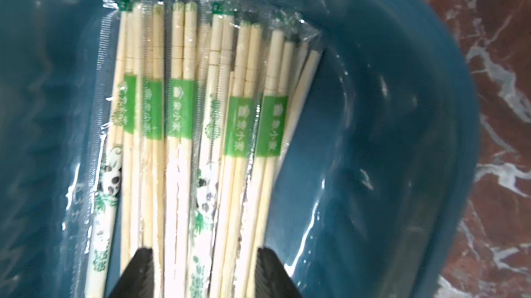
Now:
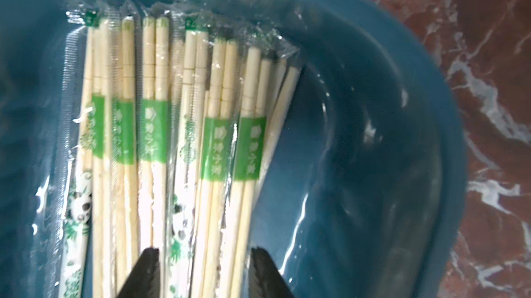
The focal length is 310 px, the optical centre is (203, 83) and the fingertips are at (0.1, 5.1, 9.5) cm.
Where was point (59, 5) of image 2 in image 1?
out of view
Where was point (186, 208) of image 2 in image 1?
[210, 182]
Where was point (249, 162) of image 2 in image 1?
[271, 139]
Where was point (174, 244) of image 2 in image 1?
[198, 217]
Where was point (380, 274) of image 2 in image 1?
[395, 251]
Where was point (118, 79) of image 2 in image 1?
[149, 59]
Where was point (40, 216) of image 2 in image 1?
[73, 188]
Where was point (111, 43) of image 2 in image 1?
[143, 26]
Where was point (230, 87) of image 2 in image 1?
[253, 68]
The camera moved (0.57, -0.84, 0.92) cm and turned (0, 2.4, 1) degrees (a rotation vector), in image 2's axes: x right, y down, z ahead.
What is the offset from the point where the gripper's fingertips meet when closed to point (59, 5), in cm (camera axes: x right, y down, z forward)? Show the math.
Same point in image 1: out of view, so can't triangulate
Depth: about 13.8 cm
Right of the camera: about -6.4 cm
Down from the camera: about -3.2 cm
From the fingertips = (right, down, depth) - fingertips = (-6.4, -3.2, 13.8) - (0.1, 5.1, 9.5) = (-6.5, -8.3, 4.3) cm
Between the fingers? no
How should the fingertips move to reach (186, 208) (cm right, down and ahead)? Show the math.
Same point in image 1: (210, 182)
Lens distortion: small
Without the rotation = (210, 182) rotated by (0, -2.4, -1) degrees = (199, 182)
Disparity in y = 182 - 208 = -26 px
Pixels from centre = 182 - 83 = 99 px
Depth = (focal length * move down - pixels from centre * move ahead) / disparity = (310 * (-0.84) - 99 * 0.92) / (-26) = (-260.4 - 91.08) / (-26) = -351.48 / (-26) = 13.5 cm
Right of the camera: about -0.7 cm
Down from the camera: about 5.1 cm
From the fingertips = (right, down, depth) - fingertips = (-0.7, 5.1, 13.5) - (0.1, 5.1, 9.5) = (-0.8, 0.0, 4.0) cm
Between the fingers? no
